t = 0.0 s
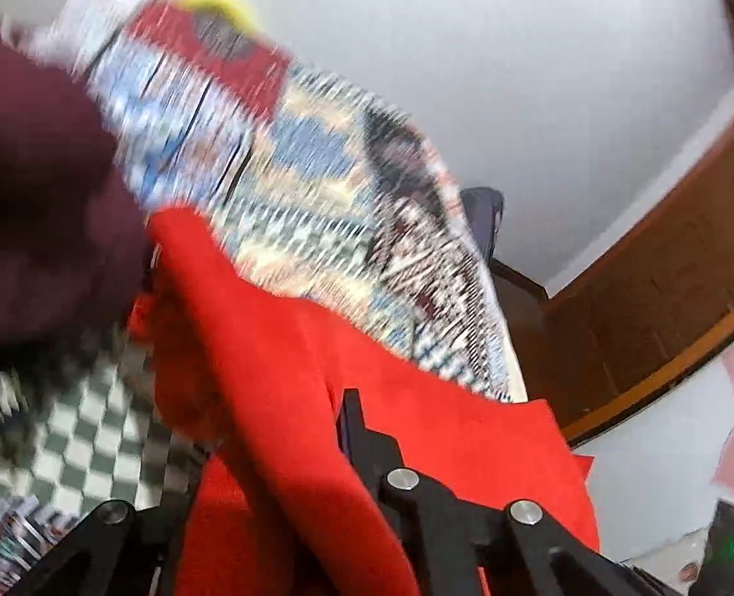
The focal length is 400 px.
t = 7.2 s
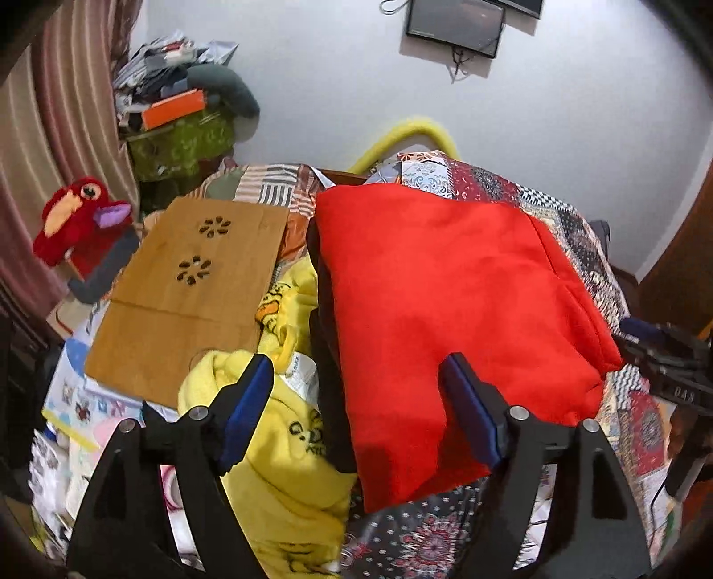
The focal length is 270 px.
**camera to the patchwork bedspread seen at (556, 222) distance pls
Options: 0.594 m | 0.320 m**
0.594 m

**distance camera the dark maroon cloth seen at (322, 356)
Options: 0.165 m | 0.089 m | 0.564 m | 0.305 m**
0.305 m

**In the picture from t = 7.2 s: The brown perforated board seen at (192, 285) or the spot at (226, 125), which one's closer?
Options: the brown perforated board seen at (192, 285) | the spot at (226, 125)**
the brown perforated board seen at (192, 285)

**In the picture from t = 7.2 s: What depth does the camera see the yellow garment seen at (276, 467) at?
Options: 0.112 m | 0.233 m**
0.233 m

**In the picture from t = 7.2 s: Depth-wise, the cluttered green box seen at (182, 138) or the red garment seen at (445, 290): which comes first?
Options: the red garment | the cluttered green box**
the red garment

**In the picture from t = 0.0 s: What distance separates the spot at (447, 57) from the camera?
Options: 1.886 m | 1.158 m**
1.158 m

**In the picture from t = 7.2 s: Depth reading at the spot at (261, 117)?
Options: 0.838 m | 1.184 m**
1.184 m

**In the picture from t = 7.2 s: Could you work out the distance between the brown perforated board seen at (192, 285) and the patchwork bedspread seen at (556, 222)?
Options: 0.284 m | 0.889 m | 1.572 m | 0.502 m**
0.889 m

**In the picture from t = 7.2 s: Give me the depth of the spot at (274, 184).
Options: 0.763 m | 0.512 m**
0.763 m

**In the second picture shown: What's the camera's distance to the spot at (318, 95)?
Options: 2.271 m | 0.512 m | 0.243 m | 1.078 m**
1.078 m

